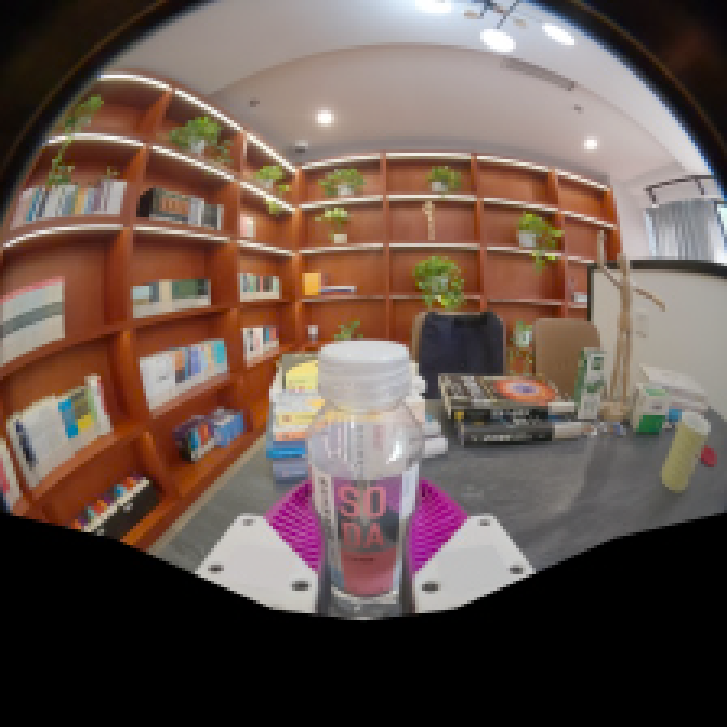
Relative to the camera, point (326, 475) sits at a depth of 0.11 m.
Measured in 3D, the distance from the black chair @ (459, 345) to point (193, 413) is 1.54 m.
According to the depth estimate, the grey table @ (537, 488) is 0.27 m from the camera.
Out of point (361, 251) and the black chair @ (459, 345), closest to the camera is the black chair @ (459, 345).
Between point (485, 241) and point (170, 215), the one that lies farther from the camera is point (485, 241).
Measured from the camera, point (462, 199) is 1.96 m away.
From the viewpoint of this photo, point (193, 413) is 1.50 m away.
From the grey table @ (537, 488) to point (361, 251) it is 2.45 m.
